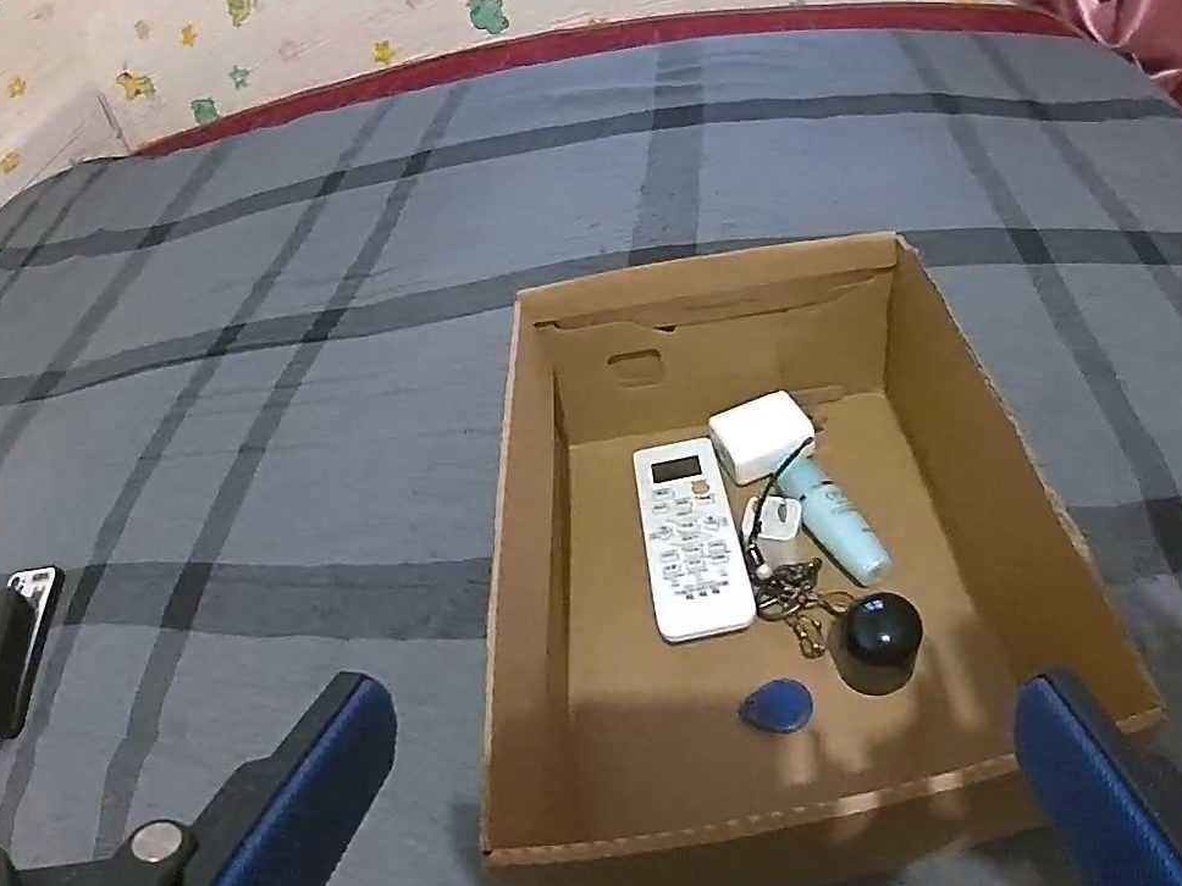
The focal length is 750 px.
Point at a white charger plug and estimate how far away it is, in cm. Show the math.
Pixel: (765, 435)
Edge pixels: (720, 456), (807, 415)
Apparent span = √((807 - 720)² + (456 - 415)²) = 96 px
Actual span ≈ 5.5 cm
Depth = focal length × actual span / apparent span = 750 × 5.5 / 96 = 43.0 cm
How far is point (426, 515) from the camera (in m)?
0.44
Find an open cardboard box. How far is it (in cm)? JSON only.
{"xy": [1029, 475], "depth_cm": 27.8}
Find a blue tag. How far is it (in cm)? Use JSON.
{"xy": [777, 703], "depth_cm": 33.1}
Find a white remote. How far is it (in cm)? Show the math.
Pixel: (694, 542)
Edge pixels: (644, 549), (738, 531)
Apparent span = √((738 - 644)² + (549 - 531)²) = 96 px
Actual span ≈ 4.8 cm
Depth = focal length × actual span / apparent span = 750 × 4.8 / 96 = 37.5 cm
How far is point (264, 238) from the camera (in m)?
0.72
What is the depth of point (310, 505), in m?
0.45
